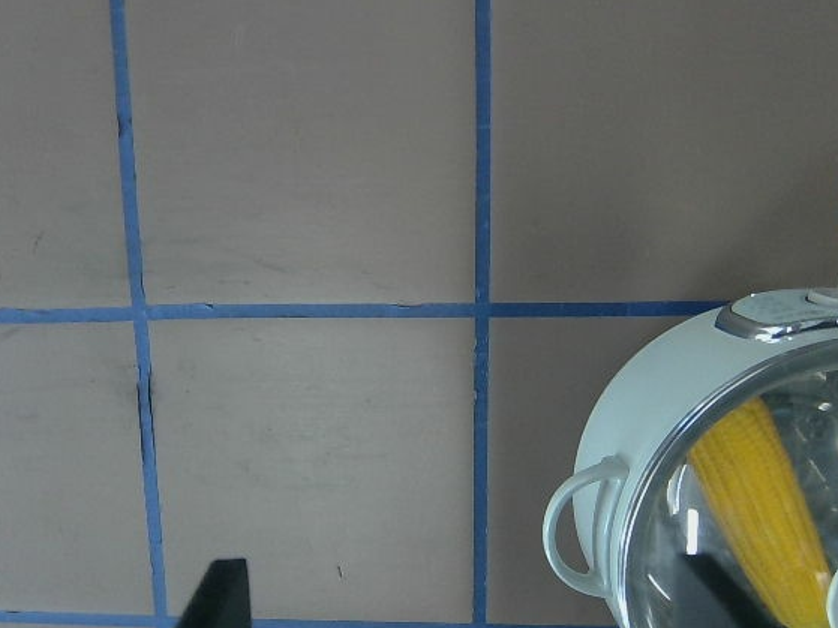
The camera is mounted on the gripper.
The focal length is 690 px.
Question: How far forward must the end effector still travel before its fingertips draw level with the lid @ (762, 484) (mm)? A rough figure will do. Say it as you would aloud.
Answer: two hundred fifteen millimetres

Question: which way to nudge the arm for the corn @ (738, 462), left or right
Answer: right

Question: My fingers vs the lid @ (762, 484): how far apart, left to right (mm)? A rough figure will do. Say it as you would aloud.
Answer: right: one hundred eighty-five millimetres

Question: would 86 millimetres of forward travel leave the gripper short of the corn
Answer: yep

